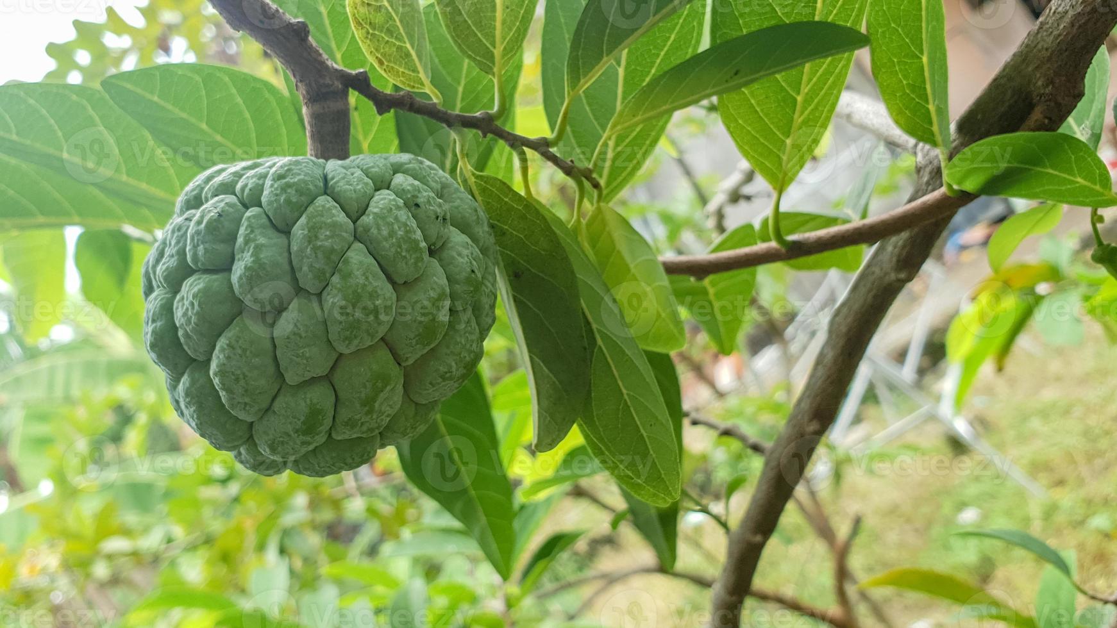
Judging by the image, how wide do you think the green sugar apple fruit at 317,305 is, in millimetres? About 80mm
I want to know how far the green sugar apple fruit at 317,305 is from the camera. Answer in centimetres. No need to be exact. About 18cm
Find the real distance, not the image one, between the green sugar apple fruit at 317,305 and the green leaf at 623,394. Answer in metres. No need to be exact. About 0.09m
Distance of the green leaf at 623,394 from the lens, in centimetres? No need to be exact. About 23cm
